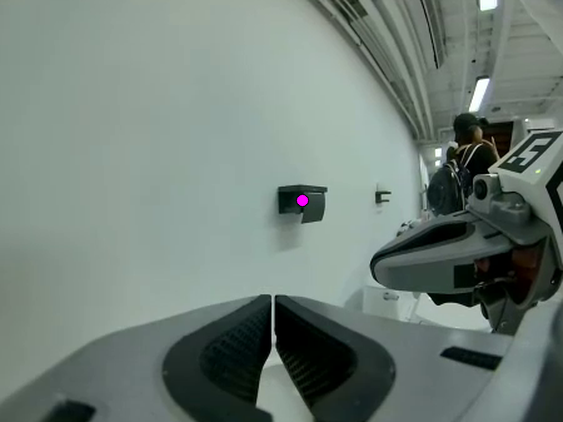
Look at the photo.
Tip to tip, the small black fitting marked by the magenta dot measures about 0.172 meters.
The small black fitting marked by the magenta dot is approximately 0.101 meters in width.
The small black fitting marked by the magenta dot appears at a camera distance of 0.620 meters.
